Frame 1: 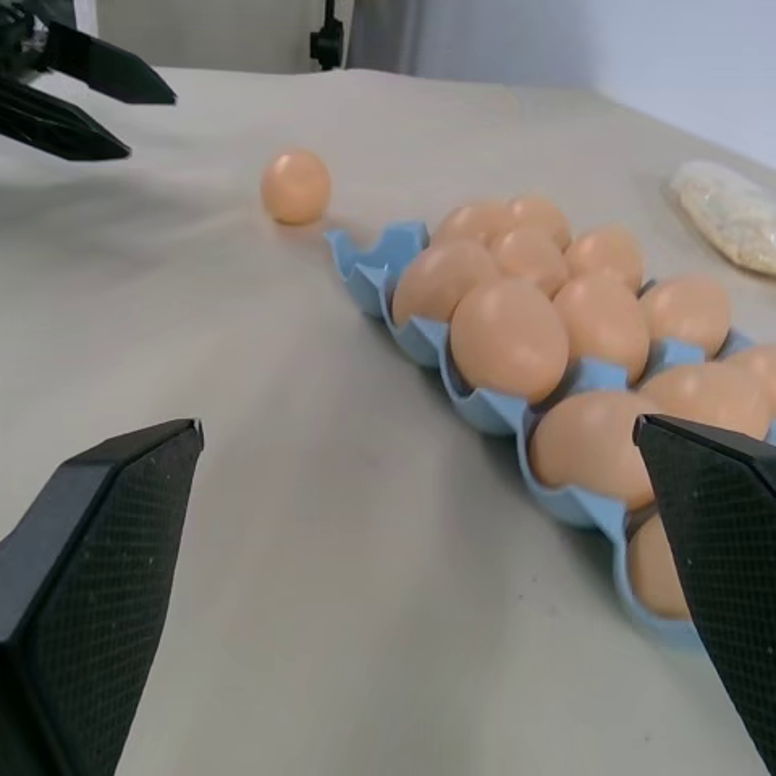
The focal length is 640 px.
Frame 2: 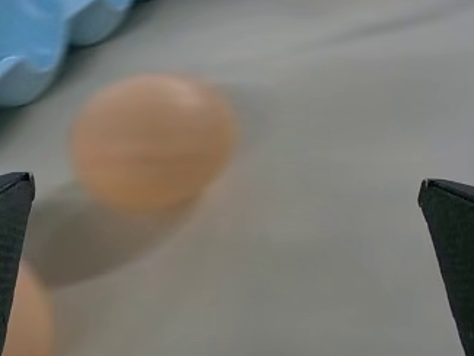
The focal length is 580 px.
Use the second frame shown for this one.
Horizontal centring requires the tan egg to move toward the right.
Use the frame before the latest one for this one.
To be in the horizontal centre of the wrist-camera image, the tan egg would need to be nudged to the left.
